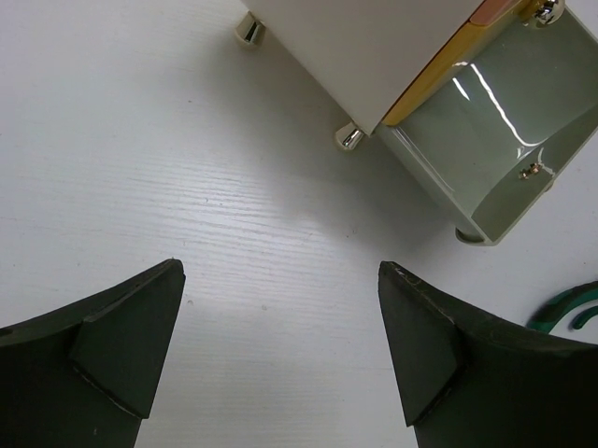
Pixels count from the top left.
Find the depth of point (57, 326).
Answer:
About 3.1 in from the camera.
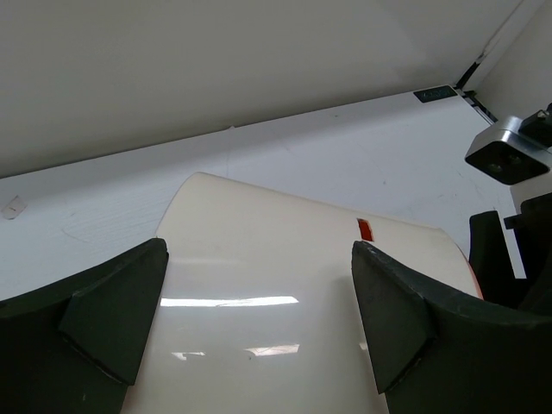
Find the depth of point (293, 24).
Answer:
About 18.0 in from the camera.
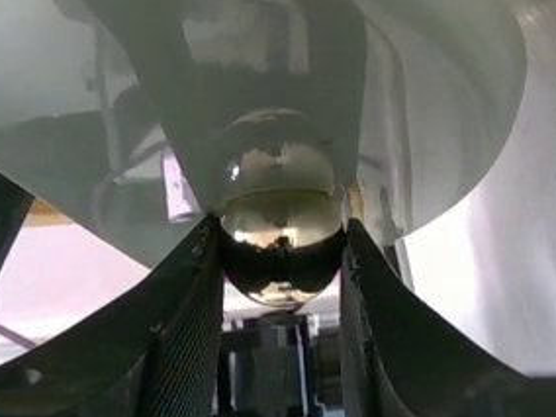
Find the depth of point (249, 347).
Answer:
About 21.7 in from the camera.
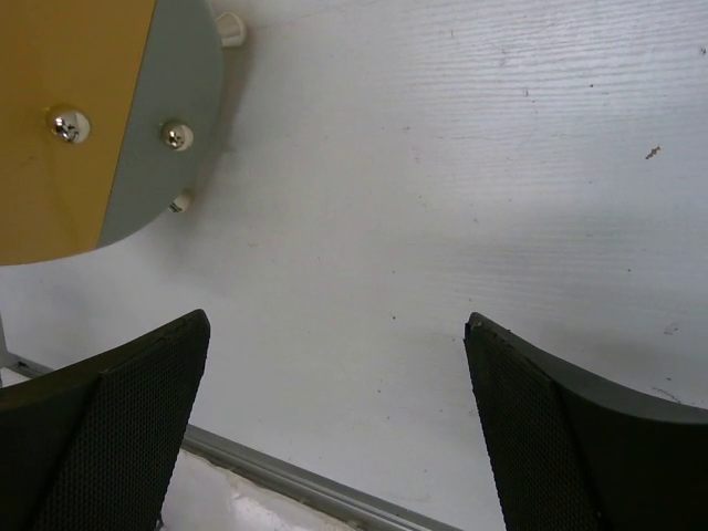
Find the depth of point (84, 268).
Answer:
About 21.0 in from the camera.
